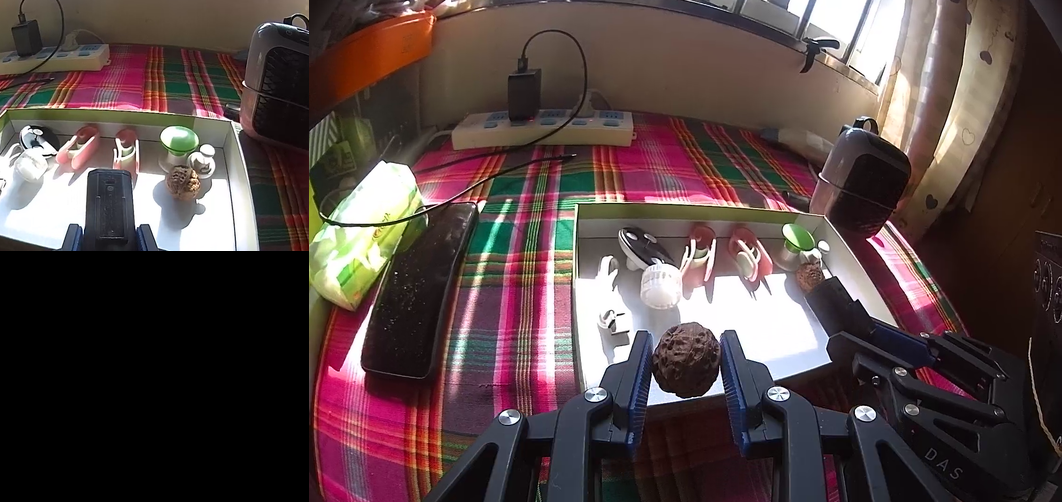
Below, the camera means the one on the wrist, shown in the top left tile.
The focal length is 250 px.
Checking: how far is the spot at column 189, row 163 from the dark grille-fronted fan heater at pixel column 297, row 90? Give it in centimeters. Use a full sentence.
Between the spot at column 189, row 163 and the dark grille-fronted fan heater at pixel column 297, row 90, the distance is 13.5 cm.

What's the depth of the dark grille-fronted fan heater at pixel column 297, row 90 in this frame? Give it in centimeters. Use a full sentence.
The dark grille-fronted fan heater at pixel column 297, row 90 sits 21.4 cm from the camera.

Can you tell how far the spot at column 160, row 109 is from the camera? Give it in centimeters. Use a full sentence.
From where the picture was taken, the spot at column 160, row 109 is about 31.1 cm away.

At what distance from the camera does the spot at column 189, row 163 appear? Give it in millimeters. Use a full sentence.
Measured from the camera, the spot at column 189, row 163 is 209 mm away.

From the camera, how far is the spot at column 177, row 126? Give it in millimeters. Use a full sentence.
Looking through the camera, the spot at column 177, row 126 is about 226 mm away.

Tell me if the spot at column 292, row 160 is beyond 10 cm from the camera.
Yes.

